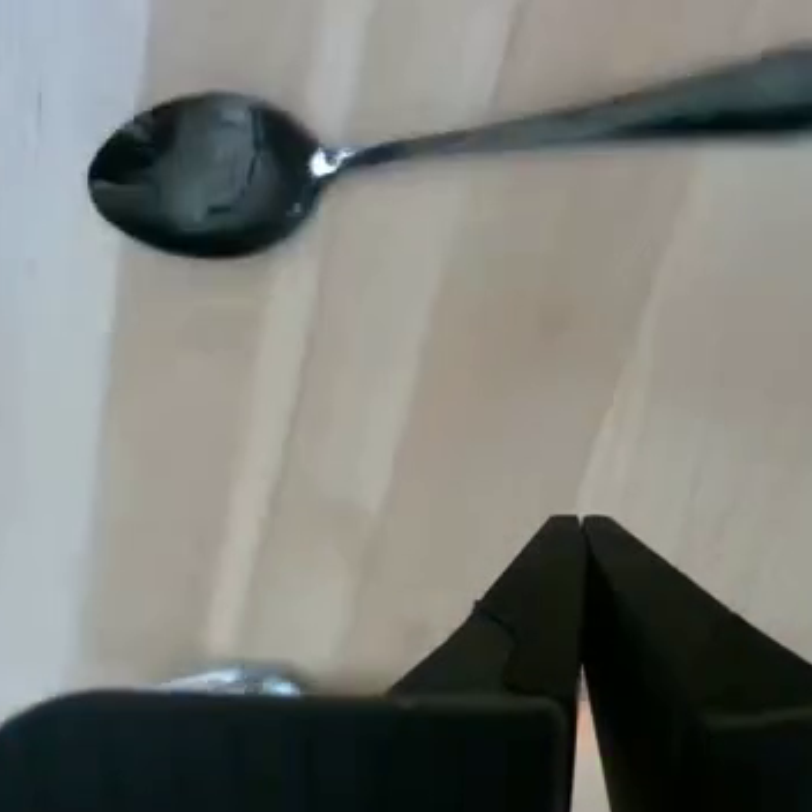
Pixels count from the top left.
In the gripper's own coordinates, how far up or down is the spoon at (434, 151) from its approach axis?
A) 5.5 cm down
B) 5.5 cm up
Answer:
B)
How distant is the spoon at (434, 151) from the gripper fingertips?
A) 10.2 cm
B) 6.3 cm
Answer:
A)
